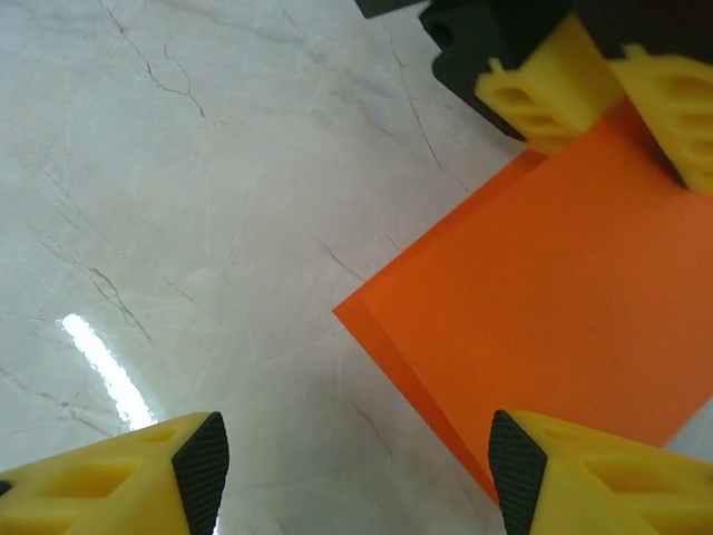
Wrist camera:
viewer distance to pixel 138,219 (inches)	5.9
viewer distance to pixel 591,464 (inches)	2.7
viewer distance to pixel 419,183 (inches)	6.0
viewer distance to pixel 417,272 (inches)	3.9
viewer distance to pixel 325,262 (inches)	5.7
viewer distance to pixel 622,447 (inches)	2.8
